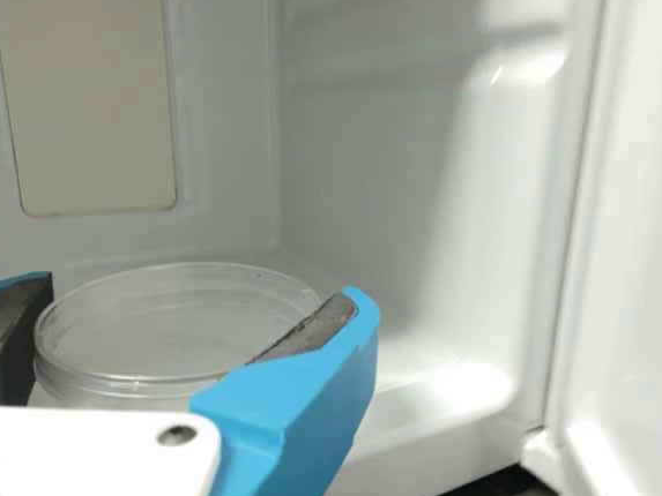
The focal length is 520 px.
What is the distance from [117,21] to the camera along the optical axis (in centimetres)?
34.6

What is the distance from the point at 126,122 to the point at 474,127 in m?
0.248

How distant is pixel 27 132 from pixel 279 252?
192 millimetres

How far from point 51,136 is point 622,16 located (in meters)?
0.335

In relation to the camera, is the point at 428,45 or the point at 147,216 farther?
the point at 147,216

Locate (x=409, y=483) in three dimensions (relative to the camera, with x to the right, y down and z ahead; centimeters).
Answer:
(3.1, 9.2, 20.3)

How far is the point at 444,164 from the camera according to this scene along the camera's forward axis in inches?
9.95

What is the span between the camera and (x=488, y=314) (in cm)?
23.5

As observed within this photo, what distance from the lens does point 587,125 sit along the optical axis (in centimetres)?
18.7

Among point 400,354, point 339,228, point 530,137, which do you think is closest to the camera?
point 530,137

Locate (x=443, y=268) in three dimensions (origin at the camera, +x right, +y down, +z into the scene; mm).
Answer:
(57, 10, 261)

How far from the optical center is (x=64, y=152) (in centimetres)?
35.8

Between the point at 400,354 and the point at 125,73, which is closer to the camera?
the point at 400,354

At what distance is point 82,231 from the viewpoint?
14.91 inches

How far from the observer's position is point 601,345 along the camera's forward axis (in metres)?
0.188

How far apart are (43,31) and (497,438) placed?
13.82 inches

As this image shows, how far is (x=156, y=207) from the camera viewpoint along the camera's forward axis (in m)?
0.392
